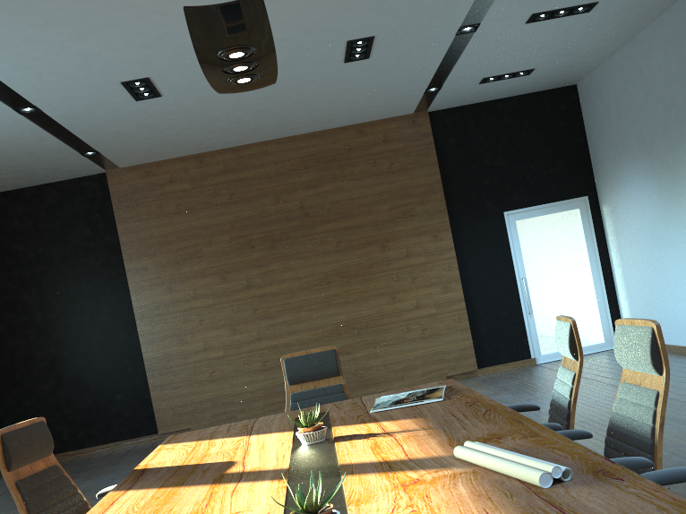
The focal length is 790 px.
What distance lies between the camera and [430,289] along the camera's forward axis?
1084cm

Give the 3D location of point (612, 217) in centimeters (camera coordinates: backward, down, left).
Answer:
(-1075, -53, -363)

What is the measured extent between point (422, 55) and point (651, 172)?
3.19m

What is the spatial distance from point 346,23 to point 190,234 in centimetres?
467

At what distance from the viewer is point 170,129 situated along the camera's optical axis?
9.27 meters

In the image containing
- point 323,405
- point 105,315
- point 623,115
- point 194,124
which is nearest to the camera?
point 323,405

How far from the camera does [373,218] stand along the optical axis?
10863mm

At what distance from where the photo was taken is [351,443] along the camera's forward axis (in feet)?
11.1

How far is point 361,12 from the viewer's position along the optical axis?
6.72 metres

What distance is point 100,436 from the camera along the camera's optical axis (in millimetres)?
10623

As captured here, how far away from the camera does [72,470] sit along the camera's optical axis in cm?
949

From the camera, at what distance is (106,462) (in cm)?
962

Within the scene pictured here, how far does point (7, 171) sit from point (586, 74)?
7.49 meters

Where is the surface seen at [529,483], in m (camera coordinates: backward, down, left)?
(-2.22, 0.65, -0.53)

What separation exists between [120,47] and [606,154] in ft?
22.0

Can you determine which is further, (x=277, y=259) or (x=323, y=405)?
(x=277, y=259)

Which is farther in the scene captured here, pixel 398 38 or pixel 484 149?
pixel 484 149

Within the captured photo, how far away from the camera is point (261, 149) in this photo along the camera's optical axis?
10851 mm

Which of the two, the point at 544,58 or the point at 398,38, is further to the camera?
the point at 544,58

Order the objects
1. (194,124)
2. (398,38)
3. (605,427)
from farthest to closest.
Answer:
(194,124), (398,38), (605,427)

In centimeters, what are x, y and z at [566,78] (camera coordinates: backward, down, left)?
(-1071, -236, -296)

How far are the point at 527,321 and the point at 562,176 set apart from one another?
208 cm

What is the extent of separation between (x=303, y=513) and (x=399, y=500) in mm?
381
